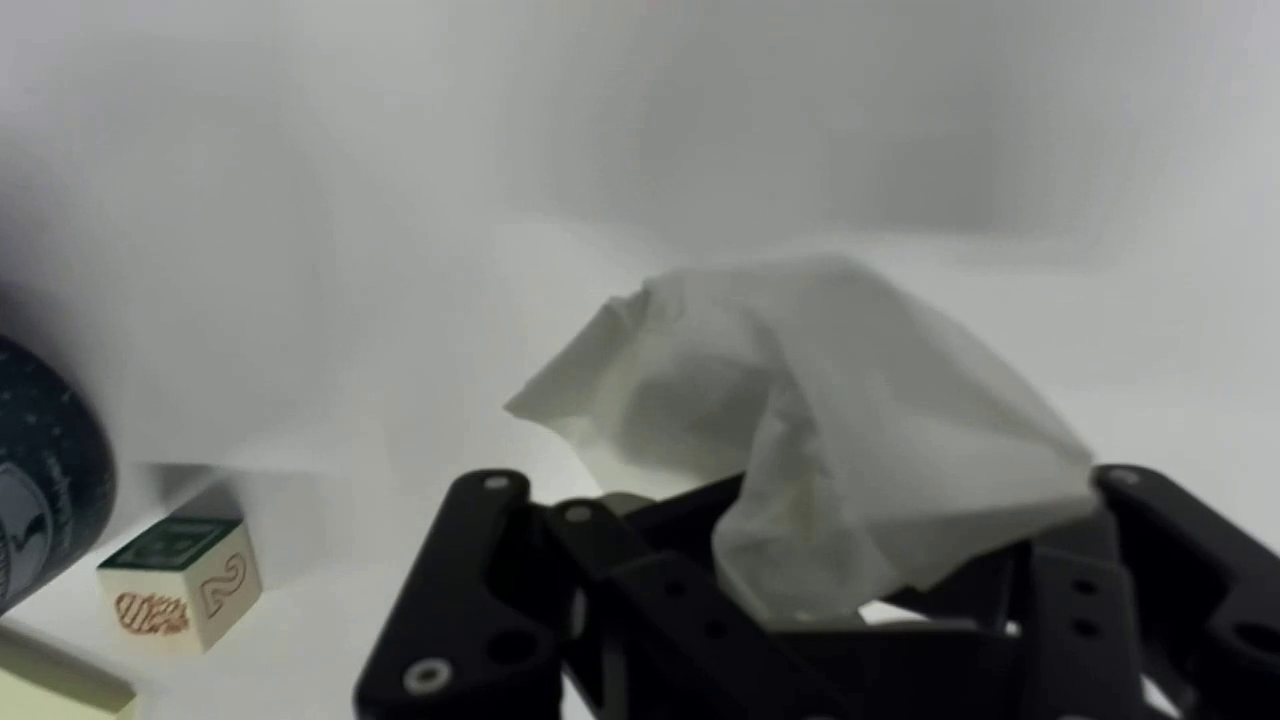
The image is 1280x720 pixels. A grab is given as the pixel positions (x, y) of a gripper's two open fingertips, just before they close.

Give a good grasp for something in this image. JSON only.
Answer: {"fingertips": [[206, 488], [233, 647]]}

